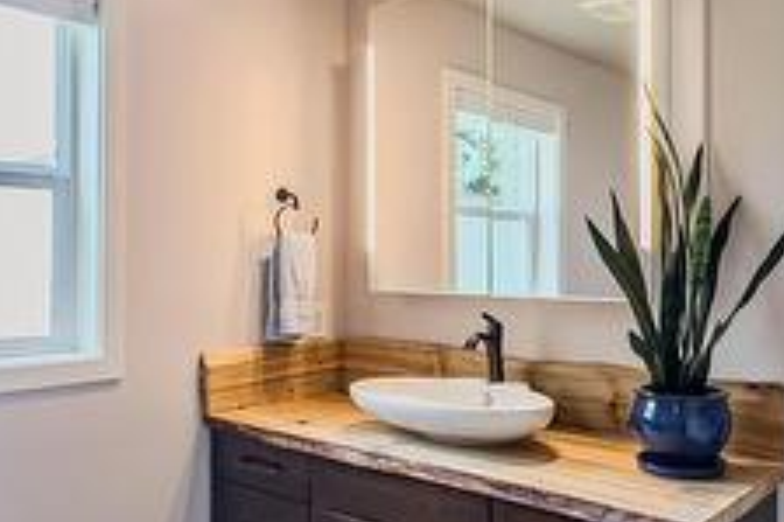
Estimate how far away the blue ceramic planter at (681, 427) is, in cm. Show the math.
Opposite edges: (632, 427), (732, 427)
Real span ≈ 21.6 cm
Apparent span = 732 - 632 = 100 px
Focal length ≈ 880 px
Depth = focal length · real span / apparent span = 880 · 21.6 / 100 = 190.1 cm
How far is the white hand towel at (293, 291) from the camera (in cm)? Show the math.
Opposite edges: (295, 229), (291, 340)
Real span ≈ 33.9 cm
Apparent span = √((295 - 291)² + (340 - 229)²) = 111 px
Depth = focal length · real span / apparent span = 880 · 33.9 / 111 = 268.8 cm
